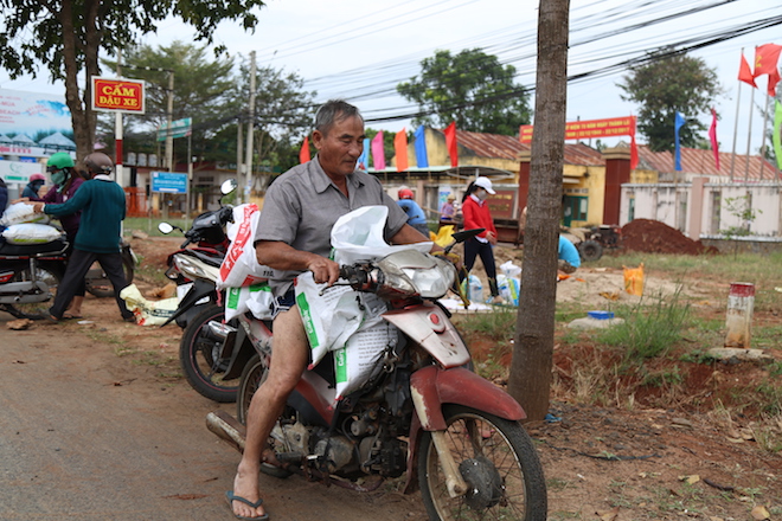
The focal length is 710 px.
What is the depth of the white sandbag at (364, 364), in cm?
304.1
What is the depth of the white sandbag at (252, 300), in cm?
376.1
